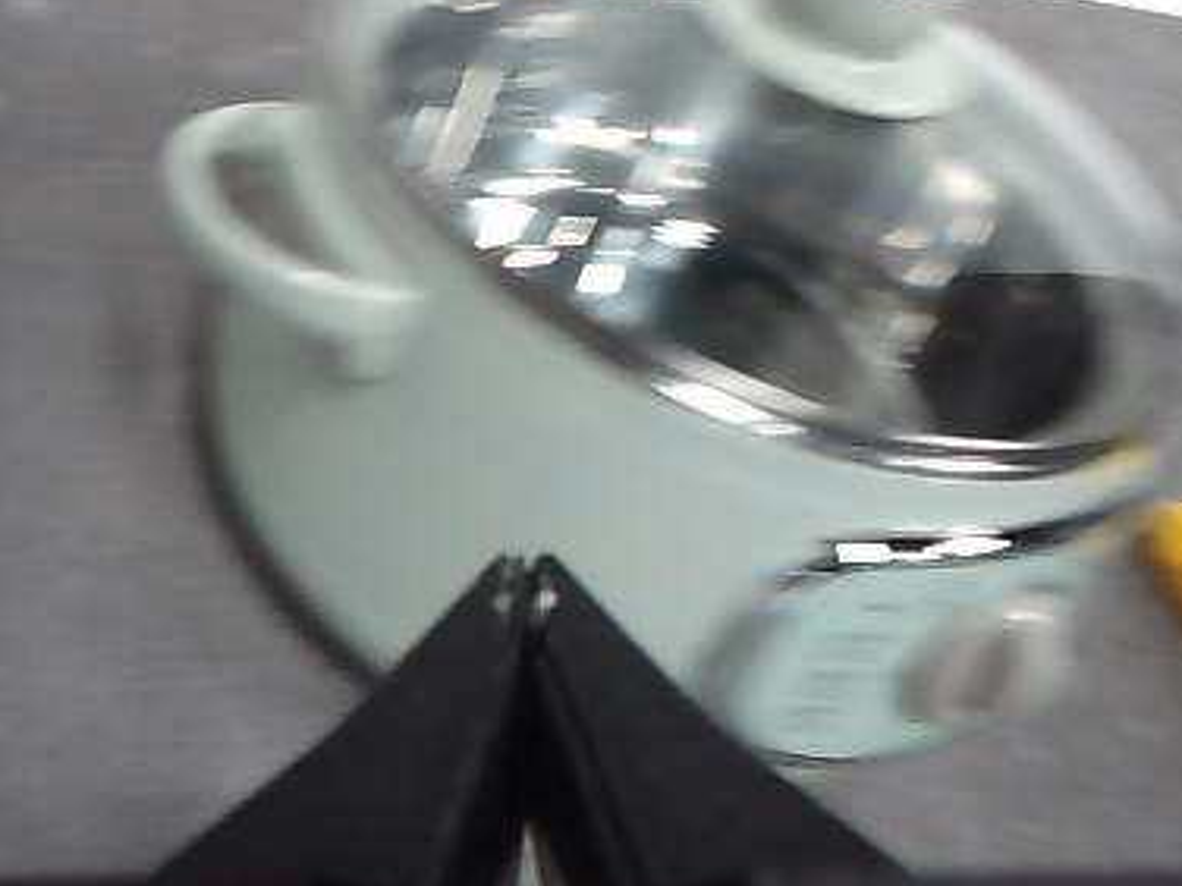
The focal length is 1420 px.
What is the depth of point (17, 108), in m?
0.501
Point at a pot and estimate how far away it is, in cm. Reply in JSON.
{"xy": [630, 139], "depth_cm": 45.2}
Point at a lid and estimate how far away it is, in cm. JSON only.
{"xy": [790, 281], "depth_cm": 47.3}
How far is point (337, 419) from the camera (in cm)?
31.9
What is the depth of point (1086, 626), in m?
0.477
